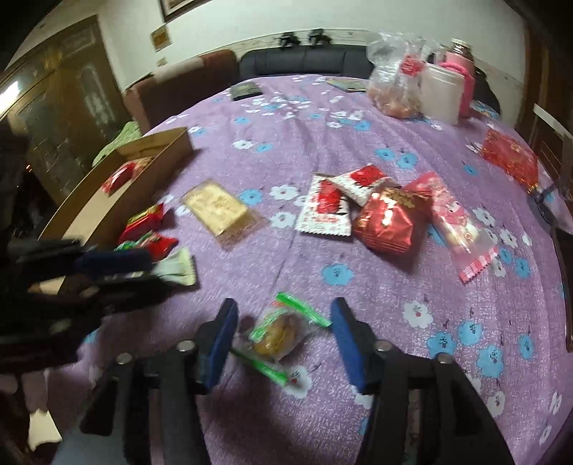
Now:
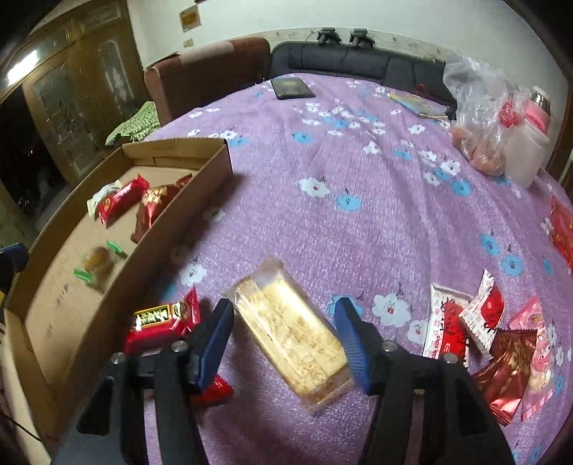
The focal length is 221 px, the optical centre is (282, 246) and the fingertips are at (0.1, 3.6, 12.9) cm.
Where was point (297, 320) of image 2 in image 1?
[218, 198]
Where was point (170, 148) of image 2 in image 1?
[150, 142]
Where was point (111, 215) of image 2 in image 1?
[112, 188]
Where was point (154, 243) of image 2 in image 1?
[140, 190]
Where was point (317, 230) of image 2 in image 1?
[241, 164]
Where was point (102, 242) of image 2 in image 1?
[106, 204]
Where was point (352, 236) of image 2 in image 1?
[262, 163]
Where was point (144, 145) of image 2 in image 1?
[131, 143]
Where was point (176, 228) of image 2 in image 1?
[156, 180]
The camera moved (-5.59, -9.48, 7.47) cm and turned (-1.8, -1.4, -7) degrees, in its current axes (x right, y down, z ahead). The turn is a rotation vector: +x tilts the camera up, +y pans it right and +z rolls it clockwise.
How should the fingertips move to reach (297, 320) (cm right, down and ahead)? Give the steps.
Match in image 1: (218, 198)
Lens distortion: small
Without the rotation = (218, 198) rotated by (1.8, 1.4, 7) degrees = (230, 184)
Disparity in y = 184 - 320 = -136 px
Pixels from centre = 184 - 246 = -62 px
Depth = (focal length * move down - pixels from centre * move ahead) / disparity = (221 * (-9.48) - (-62) * 7.47) / (-136) = (-2095.08 - (-463.14)) / (-136) = -1631.94 / (-136) = 12.0 cm
Right of the camera ≈ 0.9 cm
Down from the camera ≈ 4.2 cm
Offset = (right, down, depth) - fingertips = (0.9, 4.2, 12.0) - (0.1, 3.6, 12.9) = (0.8, 0.6, -0.9) cm
Between the fingers? yes
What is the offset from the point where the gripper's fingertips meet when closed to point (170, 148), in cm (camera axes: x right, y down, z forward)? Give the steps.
Match in image 1: (150, 142)
Lens distortion: too large to triangulate
Depth by eye ≈ 21.5 cm
Right of the camera ≈ -13.1 cm
Down from the camera ≈ -11.4 cm
Offset = (right, down, depth) - fingertips = (-13.1, -11.4, 21.5) - (0.1, 3.6, 12.9) = (-13.2, -15.0, 8.6) cm
Between the fingers? no
